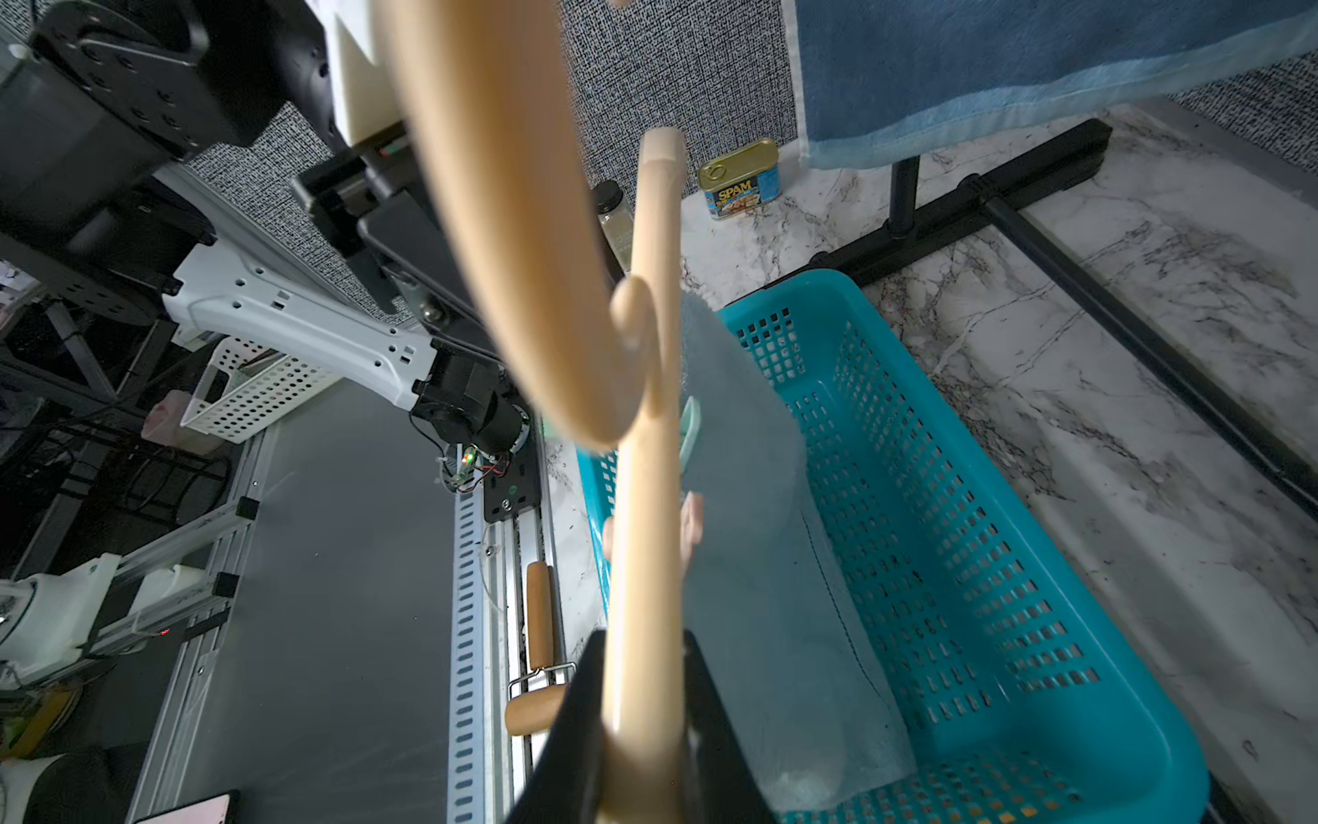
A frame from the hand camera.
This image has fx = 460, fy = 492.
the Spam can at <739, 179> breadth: 9.4 cm.
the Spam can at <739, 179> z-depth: 57.8 cm.
